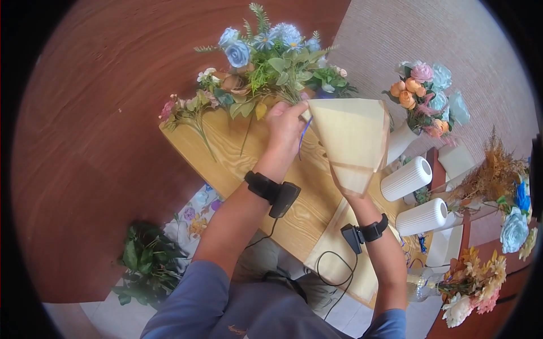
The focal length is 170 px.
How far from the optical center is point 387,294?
23.4 centimetres

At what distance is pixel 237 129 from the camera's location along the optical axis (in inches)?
21.74

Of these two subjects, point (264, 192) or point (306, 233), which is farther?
point (306, 233)

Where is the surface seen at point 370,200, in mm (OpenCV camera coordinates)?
(188, 48, 320)

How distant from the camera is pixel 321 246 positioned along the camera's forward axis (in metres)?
0.45

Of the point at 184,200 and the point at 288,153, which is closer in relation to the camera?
the point at 288,153

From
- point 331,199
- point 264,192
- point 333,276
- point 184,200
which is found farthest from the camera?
point 184,200

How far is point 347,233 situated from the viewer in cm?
33.4

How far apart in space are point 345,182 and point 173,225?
116.3 cm

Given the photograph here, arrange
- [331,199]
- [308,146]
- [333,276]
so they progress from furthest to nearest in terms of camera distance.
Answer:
[308,146]
[331,199]
[333,276]

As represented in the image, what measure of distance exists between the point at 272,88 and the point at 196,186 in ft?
3.25

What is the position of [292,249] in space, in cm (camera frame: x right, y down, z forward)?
(3.9, 19.5, 44.0)

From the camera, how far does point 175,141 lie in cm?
51.7

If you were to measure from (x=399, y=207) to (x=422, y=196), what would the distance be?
109 millimetres

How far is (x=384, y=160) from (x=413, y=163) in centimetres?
31.4

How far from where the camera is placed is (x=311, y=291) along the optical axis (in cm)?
52.0

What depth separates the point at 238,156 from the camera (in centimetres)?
52.2

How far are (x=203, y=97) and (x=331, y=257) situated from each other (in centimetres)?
63.4

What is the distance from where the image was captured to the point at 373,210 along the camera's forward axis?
1.030ft

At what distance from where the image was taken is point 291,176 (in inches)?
20.59

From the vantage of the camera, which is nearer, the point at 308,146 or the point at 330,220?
the point at 330,220

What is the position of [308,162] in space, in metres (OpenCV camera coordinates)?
(0.096, -0.048, 0.554)

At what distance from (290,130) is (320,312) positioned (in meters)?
0.60
